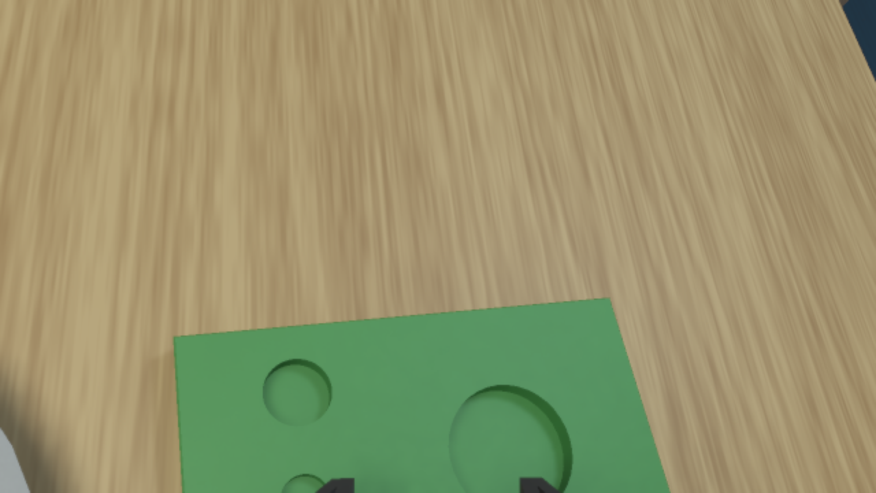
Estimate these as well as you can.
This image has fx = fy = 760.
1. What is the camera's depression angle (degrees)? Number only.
58
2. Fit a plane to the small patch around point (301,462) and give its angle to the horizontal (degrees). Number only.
0
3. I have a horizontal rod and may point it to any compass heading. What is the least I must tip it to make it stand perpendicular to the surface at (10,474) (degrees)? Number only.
88
